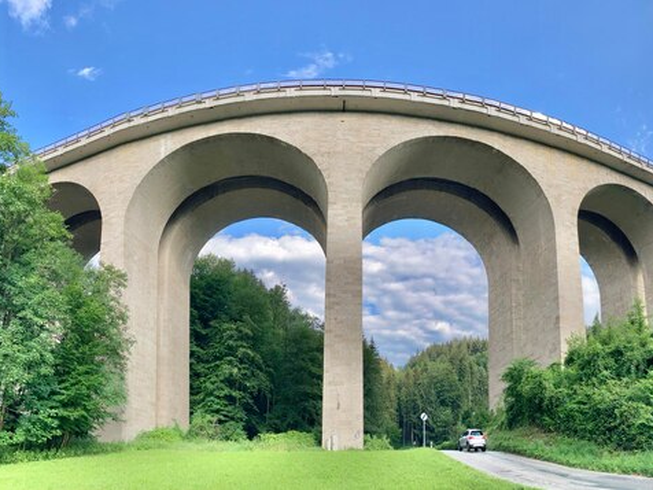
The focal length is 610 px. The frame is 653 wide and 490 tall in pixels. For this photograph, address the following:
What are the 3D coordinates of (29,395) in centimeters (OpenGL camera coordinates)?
(-924, -470, -1944)

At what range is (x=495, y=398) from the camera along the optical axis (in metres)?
33.2

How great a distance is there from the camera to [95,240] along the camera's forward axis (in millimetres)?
37600

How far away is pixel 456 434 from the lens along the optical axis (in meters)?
72.2

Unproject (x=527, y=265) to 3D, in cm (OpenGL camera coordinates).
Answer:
(1072, -109, -3184)

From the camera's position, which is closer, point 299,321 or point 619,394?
point 619,394

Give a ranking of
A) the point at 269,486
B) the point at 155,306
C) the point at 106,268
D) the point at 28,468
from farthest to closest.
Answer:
the point at 155,306 → the point at 106,268 → the point at 28,468 → the point at 269,486

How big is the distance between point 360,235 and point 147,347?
11.5 m

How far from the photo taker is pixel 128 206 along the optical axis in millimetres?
28095

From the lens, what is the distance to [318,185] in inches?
1146

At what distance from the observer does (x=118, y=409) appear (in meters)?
26.0

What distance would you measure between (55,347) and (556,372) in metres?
18.3

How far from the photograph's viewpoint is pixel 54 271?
2078 centimetres

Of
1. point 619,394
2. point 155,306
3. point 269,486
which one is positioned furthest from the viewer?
point 155,306

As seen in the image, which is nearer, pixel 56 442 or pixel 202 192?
pixel 56 442

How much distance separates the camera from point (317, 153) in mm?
27781

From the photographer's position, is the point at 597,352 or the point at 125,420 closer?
the point at 597,352

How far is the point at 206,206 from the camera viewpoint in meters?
33.5

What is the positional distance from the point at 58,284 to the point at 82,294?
0.94 metres

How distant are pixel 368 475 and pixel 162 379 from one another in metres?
20.4

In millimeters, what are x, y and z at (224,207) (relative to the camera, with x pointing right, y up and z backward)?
(-5722, 2086, -34457)

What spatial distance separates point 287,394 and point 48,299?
24.6 m

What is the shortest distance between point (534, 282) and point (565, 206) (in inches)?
166
